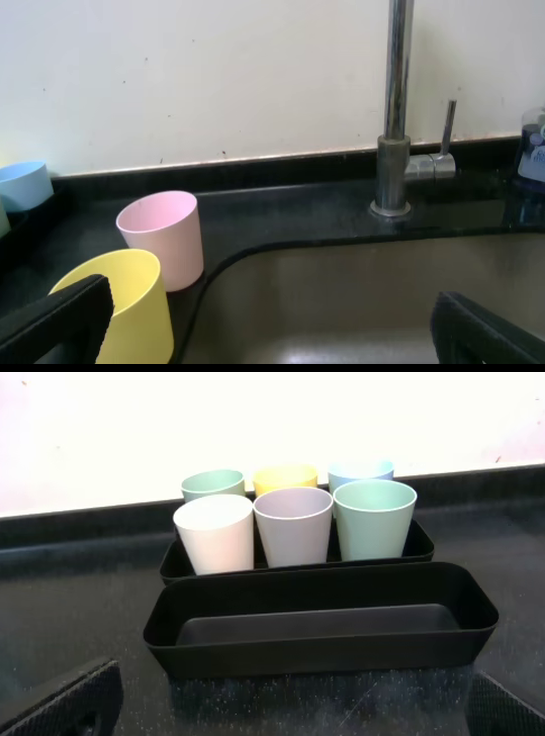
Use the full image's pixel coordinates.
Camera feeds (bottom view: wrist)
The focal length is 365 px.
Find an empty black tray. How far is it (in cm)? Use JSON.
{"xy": [323, 625], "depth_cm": 32.8}
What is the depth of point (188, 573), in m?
0.399
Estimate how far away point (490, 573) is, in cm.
36.8
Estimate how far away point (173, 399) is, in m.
0.445
